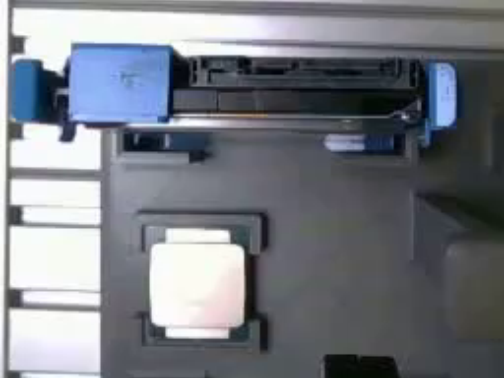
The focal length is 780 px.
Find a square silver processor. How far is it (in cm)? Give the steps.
Position in the image: (195, 278)
Opposite edges: (150, 290), (245, 290)
Apparent size = 245 - 150 = 95 px
Real size: about 4.2 cm
Distance from the camera = focal length * real size / apparent size = 780 * 4.2 / 95 = 34.5 cm
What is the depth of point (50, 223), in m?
0.37
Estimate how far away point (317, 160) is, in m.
0.35
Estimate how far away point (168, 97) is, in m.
0.20
